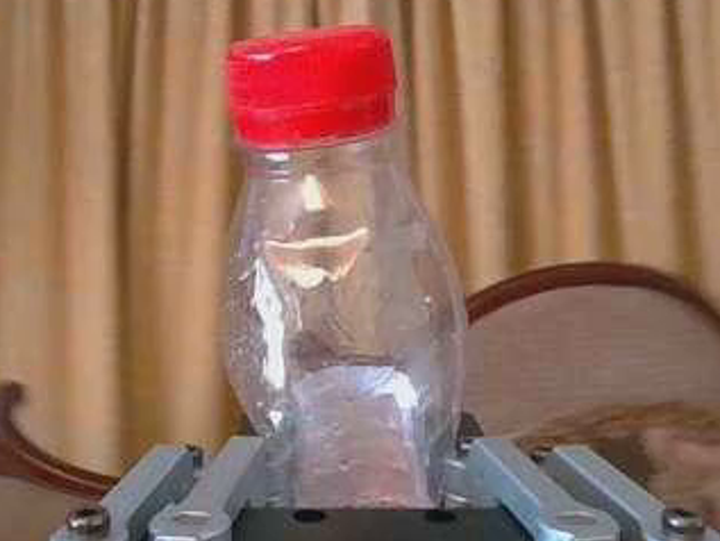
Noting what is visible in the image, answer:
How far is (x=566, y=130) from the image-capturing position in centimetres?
217.2

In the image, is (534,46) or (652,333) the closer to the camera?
(652,333)

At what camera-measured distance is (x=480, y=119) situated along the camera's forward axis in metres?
2.151

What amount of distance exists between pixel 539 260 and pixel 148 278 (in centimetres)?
94.7

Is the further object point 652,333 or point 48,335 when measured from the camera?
point 48,335

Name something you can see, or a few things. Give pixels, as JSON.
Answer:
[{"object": "bottle", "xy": [341, 301]}]

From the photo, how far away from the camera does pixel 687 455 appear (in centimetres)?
132.9

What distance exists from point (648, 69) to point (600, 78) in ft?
0.375

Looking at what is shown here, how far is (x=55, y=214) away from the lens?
215.4cm

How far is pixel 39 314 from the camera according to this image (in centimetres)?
216.3

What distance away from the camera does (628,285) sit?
159.8cm

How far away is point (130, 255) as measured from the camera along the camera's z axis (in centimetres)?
214.4

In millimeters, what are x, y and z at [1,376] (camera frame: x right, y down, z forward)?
(-883, 259, 2155)

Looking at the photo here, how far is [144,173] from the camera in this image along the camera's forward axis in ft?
7.068

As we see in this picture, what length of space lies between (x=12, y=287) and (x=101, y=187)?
1.113 feet

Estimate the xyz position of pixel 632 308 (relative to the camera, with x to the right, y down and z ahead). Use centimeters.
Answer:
(47.2, 6.3, 157.9)

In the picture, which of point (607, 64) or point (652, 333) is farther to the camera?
point (607, 64)

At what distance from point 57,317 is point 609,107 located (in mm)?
1441
